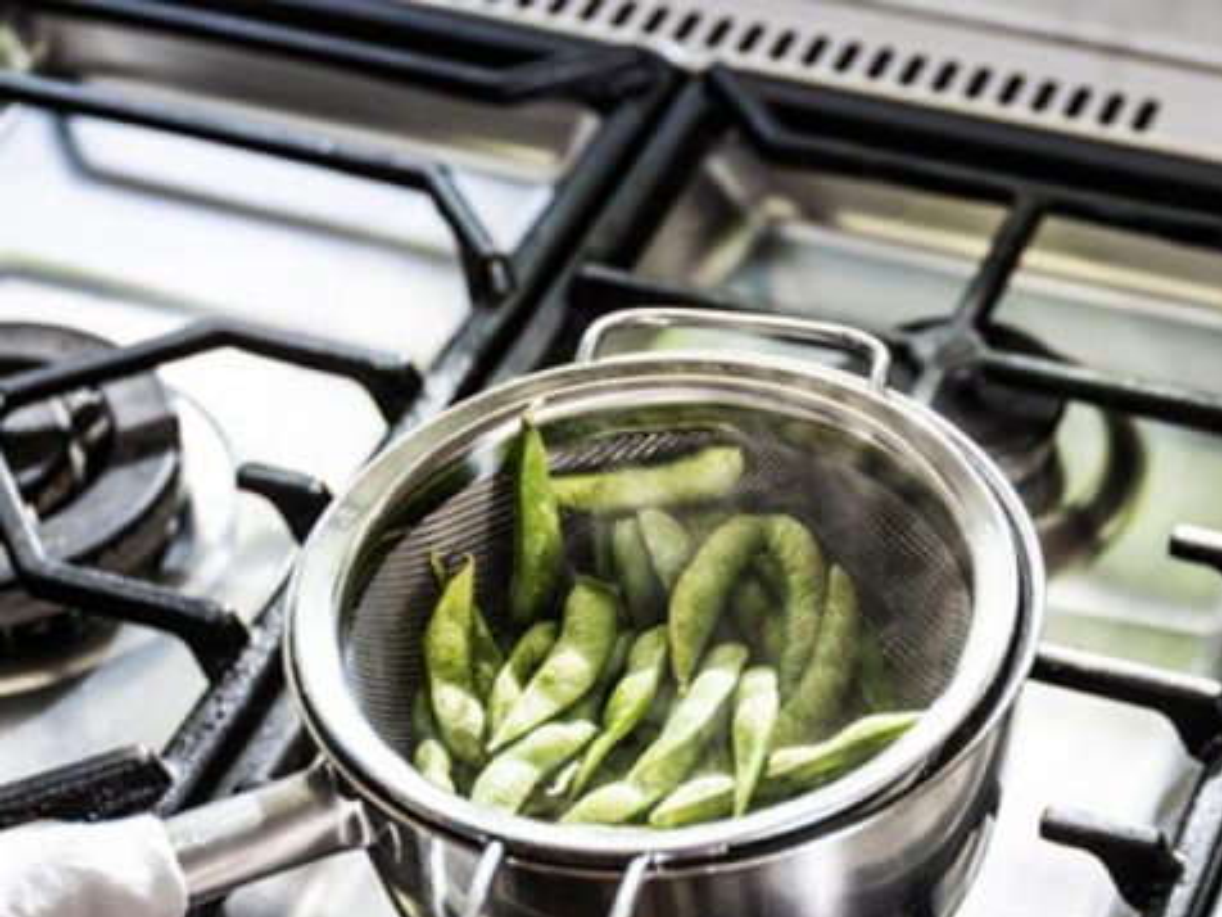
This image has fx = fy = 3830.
How far off is the green soybean pod at (x=535, y=532) from whoever took this picture?
=> The estimated depth of the green soybean pod at (x=535, y=532) from the camera is 103 centimeters.
How far off is the pot rim at (x=645, y=389) from whoever took this picture?
=> The estimated depth of the pot rim at (x=645, y=389) from the camera is 103 centimeters.
How far off is the black cast iron grate at (x=1141, y=861) from whoever took this picture?
=> The estimated depth of the black cast iron grate at (x=1141, y=861) from the camera is 102 centimeters.
How far off is the metal saucepan from whoever took this picture?
=> The estimated depth of the metal saucepan from the camera is 91 centimeters.
How far off is the strainer handle at (x=745, y=324) from whoever took this picture?
=> The estimated depth of the strainer handle at (x=745, y=324) from the camera is 103 centimeters.
How far off is the point at (x=522, y=37) from whoever took this picture?
=> The estimated depth of the point at (x=522, y=37) from the camera is 132 centimeters.
Estimate the camera's range to the point at (x=566, y=134).
=> From the lens, the point at (x=566, y=134) is about 132 centimeters away.
The strainer handle at (x=745, y=324) is how far from the pot rim at (x=645, y=389)?
=> The distance of the pot rim at (x=645, y=389) from the strainer handle at (x=745, y=324) is about 3 centimeters.
